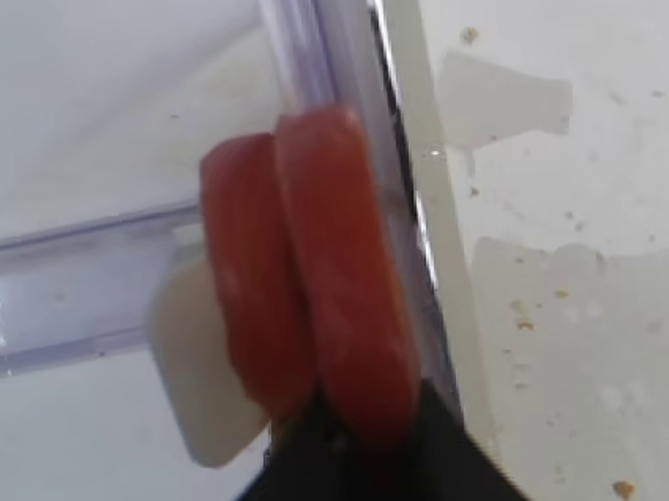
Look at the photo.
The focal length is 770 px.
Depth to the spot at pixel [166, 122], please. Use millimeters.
Approximately 178 mm
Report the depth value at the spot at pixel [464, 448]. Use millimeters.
Approximately 92 mm
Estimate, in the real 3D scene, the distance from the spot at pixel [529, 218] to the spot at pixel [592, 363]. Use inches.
Approximately 1.7 in
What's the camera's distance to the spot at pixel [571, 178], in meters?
Approximately 0.177 m
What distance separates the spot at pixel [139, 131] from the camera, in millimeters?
Approximately 179 mm
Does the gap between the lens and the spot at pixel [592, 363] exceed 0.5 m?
No
